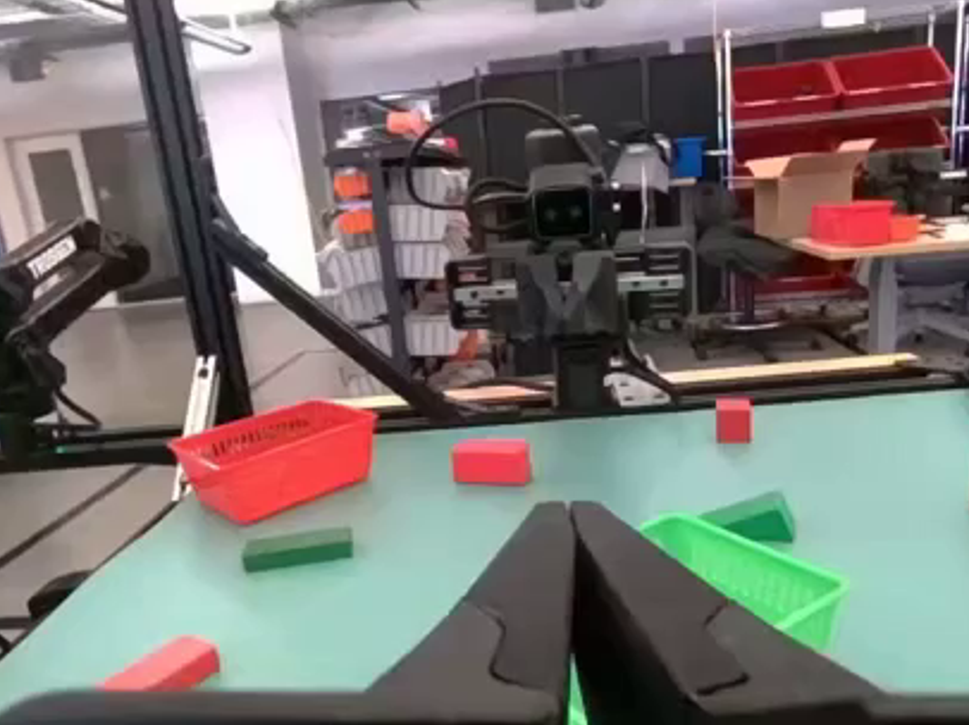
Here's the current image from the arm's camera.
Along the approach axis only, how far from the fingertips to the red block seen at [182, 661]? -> Around 0.241 m forward.
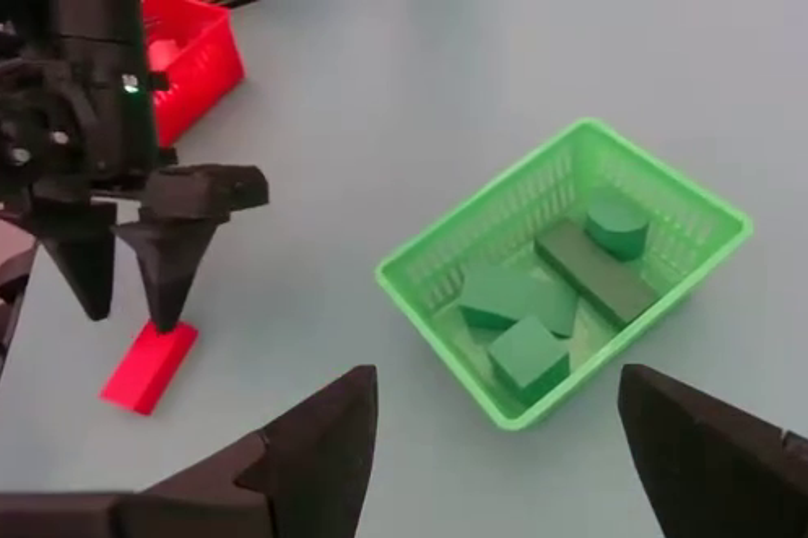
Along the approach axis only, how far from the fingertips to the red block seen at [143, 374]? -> Around 0.183 m forward.
